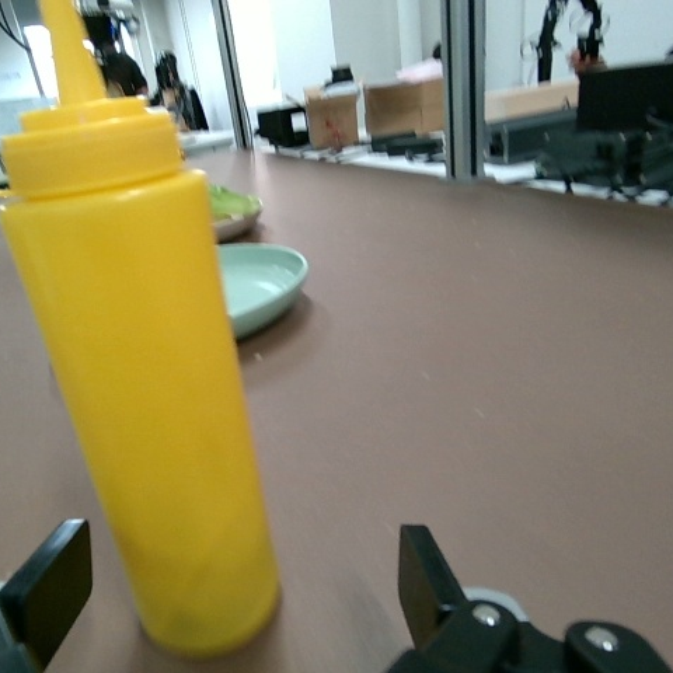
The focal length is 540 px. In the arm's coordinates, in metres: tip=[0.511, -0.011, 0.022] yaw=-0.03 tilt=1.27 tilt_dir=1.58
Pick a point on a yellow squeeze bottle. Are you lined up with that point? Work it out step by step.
Yellow squeeze bottle: pixel (135, 380)
Spot straight below the gripper: (249, 536)
Offset right in the image ~ -0.010 m
Offset up in the image ~ -0.022 m, ignoring height (the point only appears above the landing spot because of the viewpoint)
Image right, in the arm's axes = (cos(yaw), sin(yaw)) = (cos(-0.03), sin(-0.03)) = (1.000, -0.030)
Image up, in the arm's axes = (-sin(yaw), cos(yaw)) = (0.030, 1.000)
Move = offset right * image right + offset up * image up = -0.010 * (1.000, -0.030) + (-0.022) * (0.030, 1.000) = (-0.011, -0.022) m
Goal = tip + move = (0.511, -0.011) + (-0.011, -0.022) = (0.500, -0.033) m
Length of the move = sqrt((-0.011)**2 + (-0.022)**2) = 0.025 m
Lined up (within 0.02 m)? 0.025 >= 0.02, so no
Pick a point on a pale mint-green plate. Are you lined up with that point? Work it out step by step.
Pale mint-green plate: pixel (261, 281)
Spot straight below the gripper: (249, 536)
Offset right in the image ~ -0.006 m, ignoring height (the point only appears right of the landing spot because of the viewpoint)
Offset up in the image ~ 0.310 m
Image right, in the arm's axes = (cos(yaw), sin(yaw)) = (cos(-0.03), sin(-0.03)) = (1.000, -0.030)
Image up, in the arm's axes = (-sin(yaw), cos(yaw)) = (0.030, 1.000)
Move = offset right * image right + offset up * image up = -0.006 * (1.000, -0.030) + 0.310 * (0.030, 1.000) = (0.003, 0.310) m
Goal = tip + move = (0.511, -0.011) + (0.003, 0.310) = (0.514, 0.299) m
Length of the move = sqrt(0.003**2 + 0.310**2) = 0.310 m
Lined up (within 0.02 m)? 0.310 >= 0.02, so no
